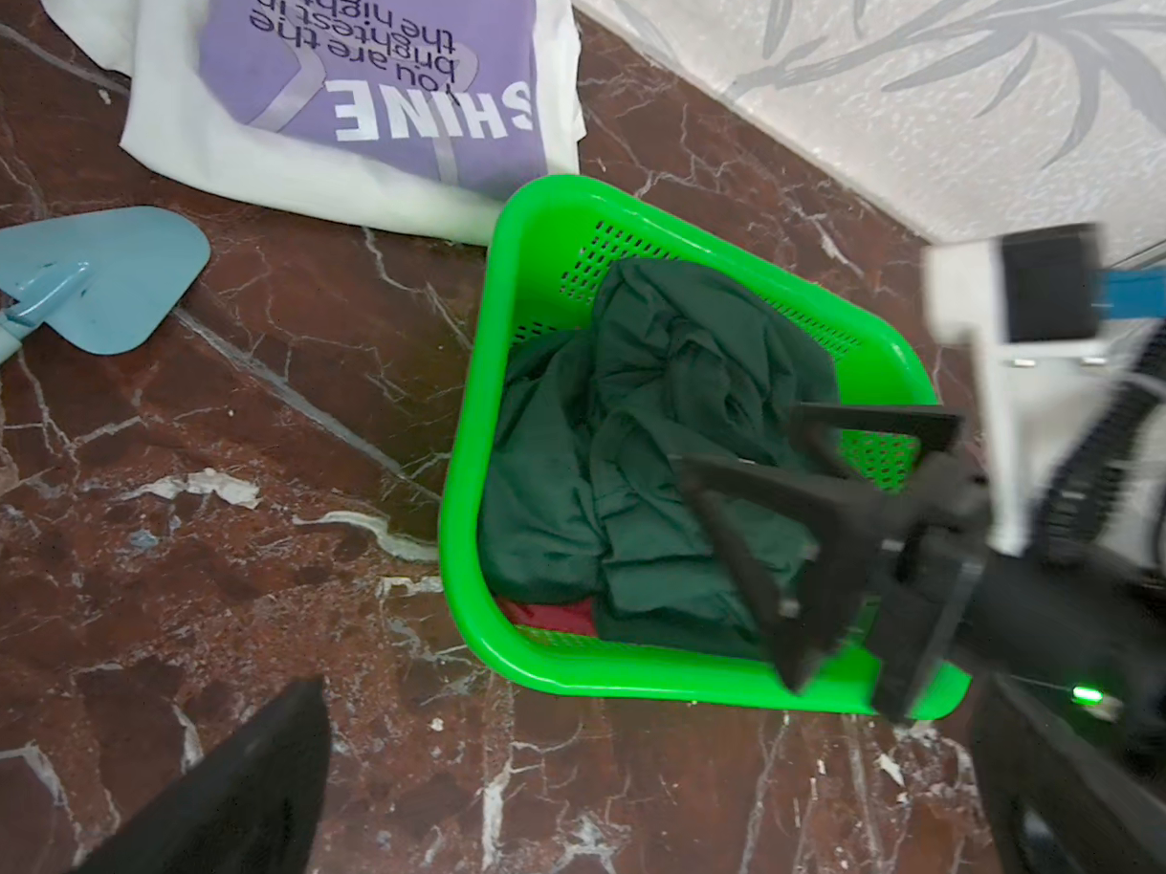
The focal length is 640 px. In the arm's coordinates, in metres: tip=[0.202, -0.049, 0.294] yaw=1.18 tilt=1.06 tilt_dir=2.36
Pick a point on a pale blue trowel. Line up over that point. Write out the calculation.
Pale blue trowel: at (93, 274)
Going straight down, the gripper lands at: (304, 714)
Gap right in the image ≈ -0.130 m
Gap up in the image ≈ 0.171 m
Image right, in the arm's axes = (cos(yaw), sin(yaw)) = (cos(1.18), sin(1.18)) = (0.381, 0.925)
Image up, in the arm's axes = (-sin(yaw), cos(yaw)) = (-0.925, 0.381)
Move = gap right × image right + gap up × image up = -0.130 × (0.381, 0.925) + 0.171 × (-0.925, 0.381) = (-0.208, -0.055) m
Goal = tip + move = (0.202, -0.049) + (-0.208, -0.055) = (-0.006, -0.104) m
Length of the move = √((-0.208)² + (-0.055)²) = 0.215 m
Already lined up (within 0.02 m)? 0.215 ≥ 0.02, so no
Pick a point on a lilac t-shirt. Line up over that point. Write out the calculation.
Lilac t-shirt: at (374, 11)
Going straight down, the gripper lands at: (304, 714)
Gap right in the image ≈ -0.046 m, ignoring height (the point only appears right of the landing spot because of the viewpoint)
Gap up in the image ≈ 0.372 m
Image right, in the arm's axes = (cos(yaw), sin(yaw)) = (cos(1.18), sin(1.18)) = (0.381, 0.925)
Image up, in the arm's axes = (-sin(yaw), cos(yaw)) = (-0.925, 0.381)
Move = gap right × image right + gap up × image up = -0.046 × (0.381, 0.925) + 0.372 × (-0.925, 0.381) = (-0.362, 0.099) m
Goal = tip + move = (0.202, -0.049) + (-0.362, 0.099) = (-0.160, 0.050) m
Length of the move = √((-0.362)² + 0.099²) = 0.375 m
Already lined up (within 0.02 m)? 0.375 ≥ 0.02, so no
